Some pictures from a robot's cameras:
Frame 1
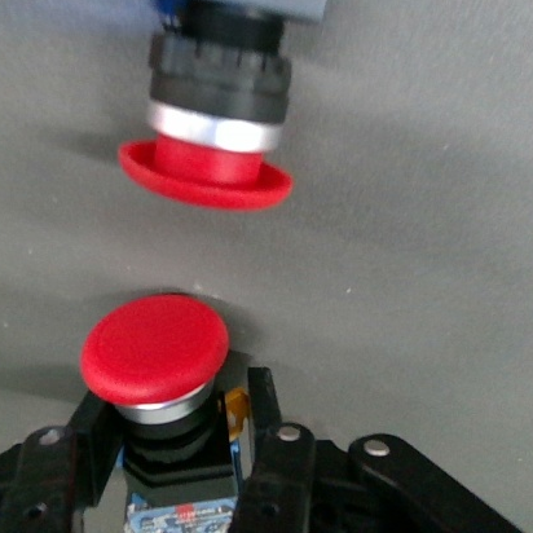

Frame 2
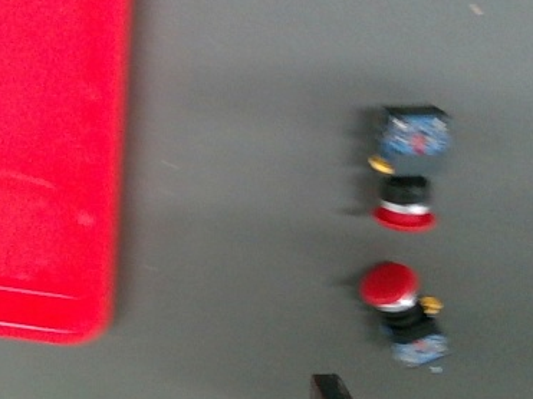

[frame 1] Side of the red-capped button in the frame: left.
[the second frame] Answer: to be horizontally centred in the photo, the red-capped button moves left.
